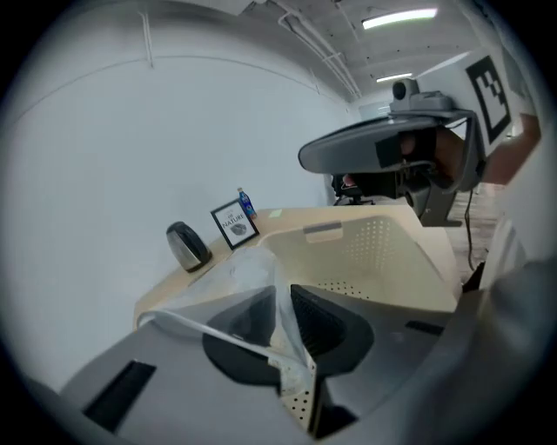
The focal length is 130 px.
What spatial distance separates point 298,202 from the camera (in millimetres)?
1366

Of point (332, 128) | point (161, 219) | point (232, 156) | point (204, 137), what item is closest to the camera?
point (161, 219)

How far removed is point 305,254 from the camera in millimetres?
266

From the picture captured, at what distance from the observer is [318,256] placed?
26.1cm

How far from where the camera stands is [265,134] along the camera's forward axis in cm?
98.0

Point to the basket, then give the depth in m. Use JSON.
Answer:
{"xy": [396, 256], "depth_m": 0.167}

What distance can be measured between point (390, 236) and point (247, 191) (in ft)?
2.894

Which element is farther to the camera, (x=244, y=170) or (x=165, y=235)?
(x=244, y=170)

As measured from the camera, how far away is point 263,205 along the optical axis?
103.5 cm

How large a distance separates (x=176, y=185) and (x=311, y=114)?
1852mm

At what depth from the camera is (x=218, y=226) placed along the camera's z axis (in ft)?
1.837

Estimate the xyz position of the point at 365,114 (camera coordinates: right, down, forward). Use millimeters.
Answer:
(3016, -3861, 3372)

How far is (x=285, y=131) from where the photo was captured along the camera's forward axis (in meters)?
1.153

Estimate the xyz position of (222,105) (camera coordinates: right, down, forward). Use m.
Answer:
(-0.401, -0.815, 0.686)

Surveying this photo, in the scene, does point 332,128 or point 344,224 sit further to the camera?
point 332,128

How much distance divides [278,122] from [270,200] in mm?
765

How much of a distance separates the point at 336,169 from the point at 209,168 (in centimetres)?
82.2

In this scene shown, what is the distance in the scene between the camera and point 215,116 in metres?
0.670
